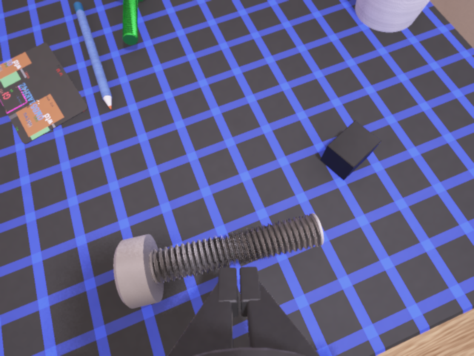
how far to the card near 38,93 from gripper tips in each direction
Use mm. Reply in plain English.
157 mm left, 67 mm up and 144 mm forward in the gripper frame.
Which horizontal and vertical shift centers the end effector on the bolt near 130,21? Use mm. Tell me briefly.
Roughly 82 mm left and 120 mm up.
What left-right and up-down translation of the end effector aligns it with the pen near 93,54, leaving depth alone? Use mm. Tell me briefly.
About 114 mm left and 96 mm up.
Estimate the left/right move needed to align the gripper with the block near 349,150. Use mm. Tell me briefly.
72 mm right.
Tell me how to nudge the arm so it's aiming right at the spot at 372,353. Use mm. Answer in a sentence.
Jog 76 mm right and 63 mm down.
